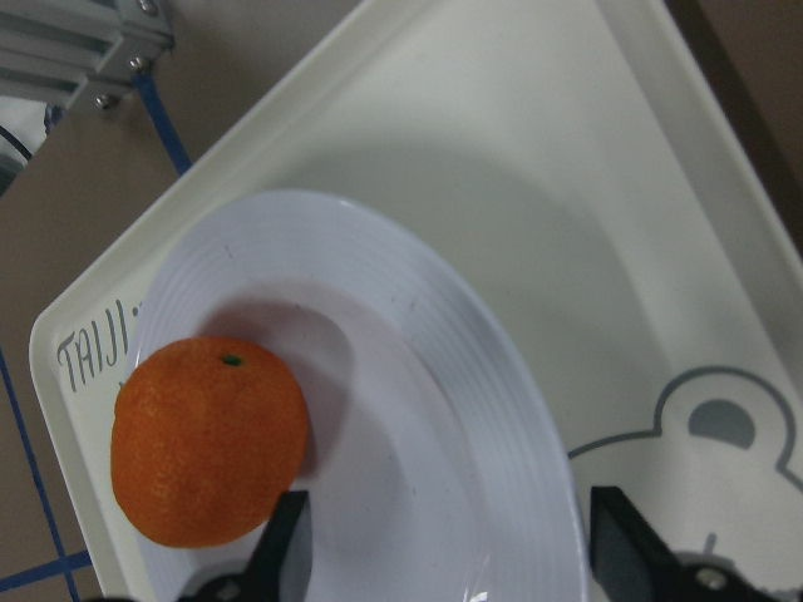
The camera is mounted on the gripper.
Find the gripper displacement, left-right and up-down in the camera view, that aligns it with the orange.
7.7 cm to the left, then 1.0 cm up.
Determine the axial distance between the fingertips and the plate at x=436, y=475.
About 5.7 cm.
Looking down the gripper's axis, how far ahead of the tips is the orange?
About 3.6 cm.
